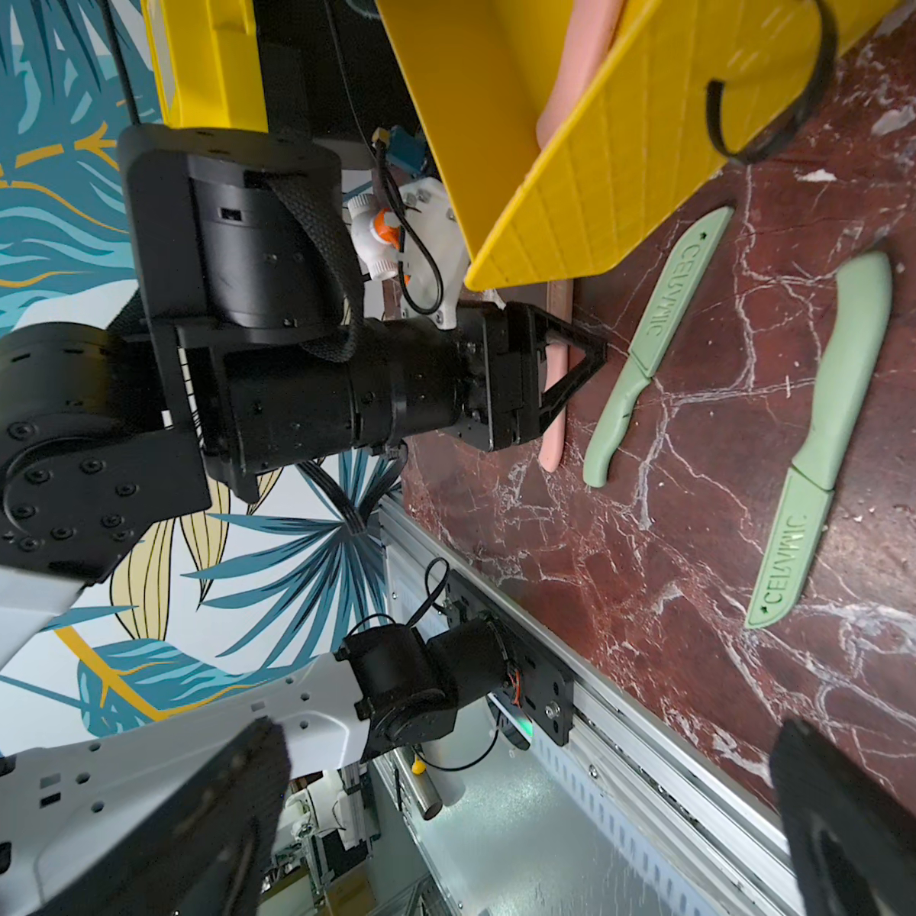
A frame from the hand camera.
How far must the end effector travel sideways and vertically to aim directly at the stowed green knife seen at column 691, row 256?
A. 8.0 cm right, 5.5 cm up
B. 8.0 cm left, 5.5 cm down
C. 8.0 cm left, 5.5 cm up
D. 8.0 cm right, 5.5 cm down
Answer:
A.
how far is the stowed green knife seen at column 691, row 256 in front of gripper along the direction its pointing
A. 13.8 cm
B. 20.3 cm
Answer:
B.
